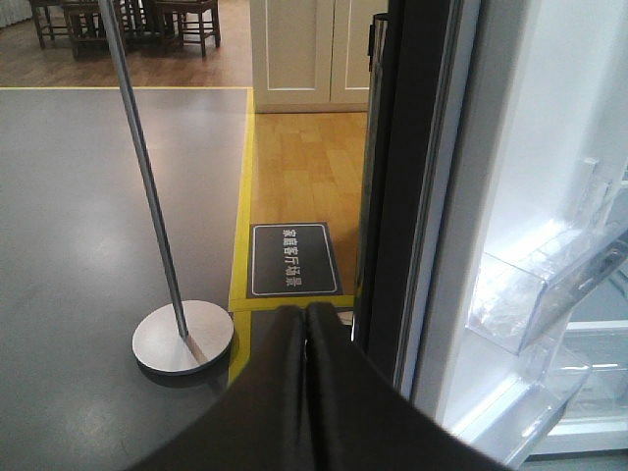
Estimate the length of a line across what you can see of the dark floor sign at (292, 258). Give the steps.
True span ≈ 30.1 cm
Endpoints: (250, 260), (334, 258)
Apparent span = √((334 - 250)² + (260 - 258)²) = 84 px
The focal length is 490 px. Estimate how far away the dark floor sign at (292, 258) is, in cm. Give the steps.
Distance from the camera = focal length · true span / apparent span = 490 · 30.1 / 84 = 175.6 cm
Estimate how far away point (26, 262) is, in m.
1.768
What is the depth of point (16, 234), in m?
1.933
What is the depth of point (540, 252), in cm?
49.0
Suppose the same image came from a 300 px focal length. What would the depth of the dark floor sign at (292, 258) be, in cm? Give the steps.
Distance from the camera = focal length · true span / apparent span = 300 · 30.1 / 84 = 107.5 cm
